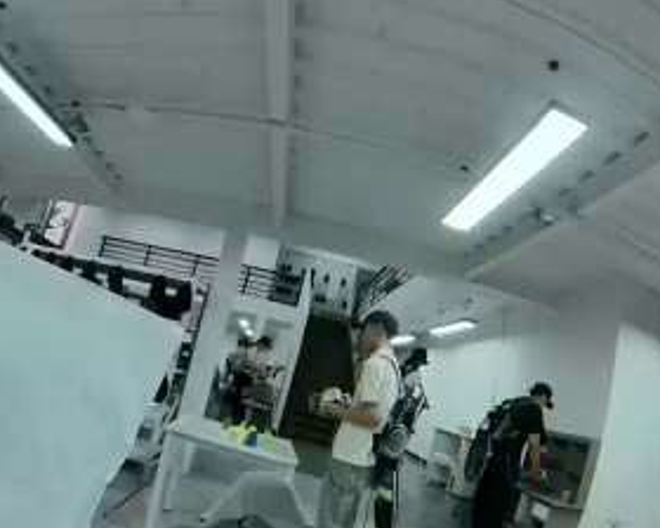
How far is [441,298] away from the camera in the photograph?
5179 millimetres

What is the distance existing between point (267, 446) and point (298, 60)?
2.275m

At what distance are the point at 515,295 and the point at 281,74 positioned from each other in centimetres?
335.9

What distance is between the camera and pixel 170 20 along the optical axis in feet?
5.673

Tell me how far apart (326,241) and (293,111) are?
1617 millimetres

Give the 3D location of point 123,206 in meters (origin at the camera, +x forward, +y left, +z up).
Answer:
(3.622, 2.261, 0.733)

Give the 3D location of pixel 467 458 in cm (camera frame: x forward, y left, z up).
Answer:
(307.0, -139.0, -177.1)

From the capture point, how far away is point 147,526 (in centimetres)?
157.1

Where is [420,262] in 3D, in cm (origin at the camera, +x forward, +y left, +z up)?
(386.1, -95.8, 2.6)

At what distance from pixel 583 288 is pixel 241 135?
3678 mm

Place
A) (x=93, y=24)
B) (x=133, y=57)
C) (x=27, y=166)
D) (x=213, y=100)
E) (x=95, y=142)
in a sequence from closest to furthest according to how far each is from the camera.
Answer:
(x=93, y=24)
(x=133, y=57)
(x=213, y=100)
(x=95, y=142)
(x=27, y=166)

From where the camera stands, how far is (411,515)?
3.056m

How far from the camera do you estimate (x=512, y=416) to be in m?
2.883

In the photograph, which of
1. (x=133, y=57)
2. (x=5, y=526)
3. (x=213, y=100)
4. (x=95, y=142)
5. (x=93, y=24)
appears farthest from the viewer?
(x=95, y=142)

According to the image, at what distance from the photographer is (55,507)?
6.87 inches

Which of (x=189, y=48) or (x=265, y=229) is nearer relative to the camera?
(x=189, y=48)

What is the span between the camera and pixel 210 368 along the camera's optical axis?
10.700 ft

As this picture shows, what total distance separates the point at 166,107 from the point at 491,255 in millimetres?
2996

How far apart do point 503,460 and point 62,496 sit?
345.4 centimetres

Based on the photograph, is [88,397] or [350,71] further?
[350,71]

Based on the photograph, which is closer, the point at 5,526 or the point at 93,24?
the point at 5,526

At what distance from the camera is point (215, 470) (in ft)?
9.811

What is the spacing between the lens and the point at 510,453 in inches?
109.02
